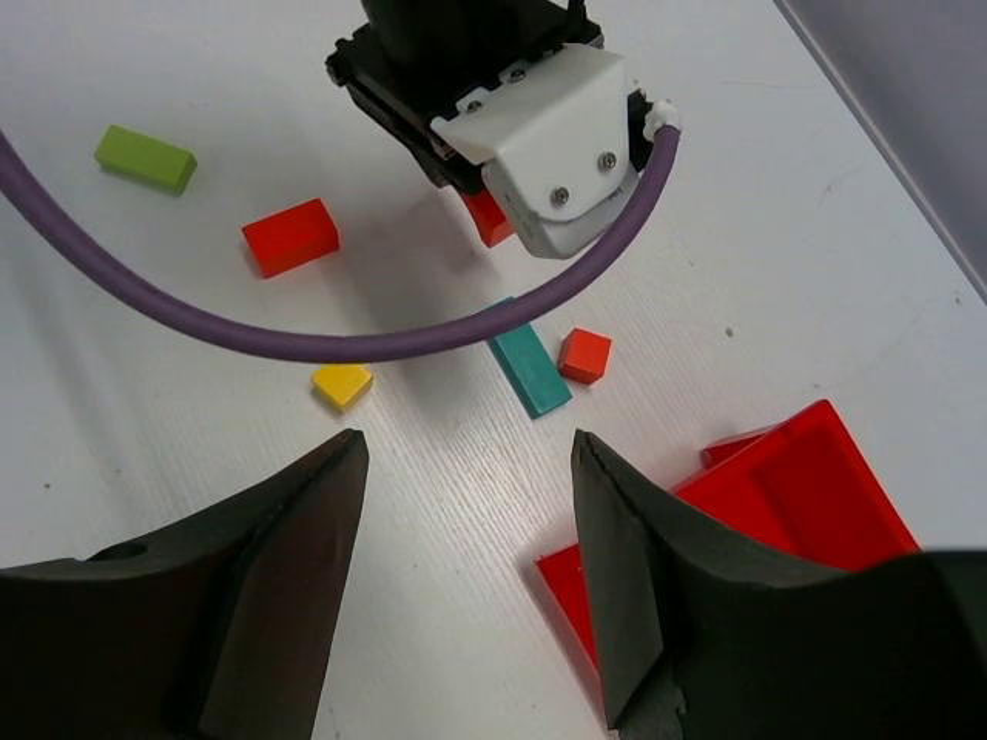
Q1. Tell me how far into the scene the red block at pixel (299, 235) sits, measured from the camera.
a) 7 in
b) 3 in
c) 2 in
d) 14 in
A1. d

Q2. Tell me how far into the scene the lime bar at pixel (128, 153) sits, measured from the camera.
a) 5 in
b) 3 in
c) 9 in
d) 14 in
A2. d

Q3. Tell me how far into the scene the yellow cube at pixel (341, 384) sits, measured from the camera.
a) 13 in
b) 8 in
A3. a

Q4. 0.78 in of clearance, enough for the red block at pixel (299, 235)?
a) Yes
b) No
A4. b

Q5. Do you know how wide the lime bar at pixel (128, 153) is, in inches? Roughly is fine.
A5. 1 in

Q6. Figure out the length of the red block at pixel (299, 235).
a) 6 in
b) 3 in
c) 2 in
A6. c

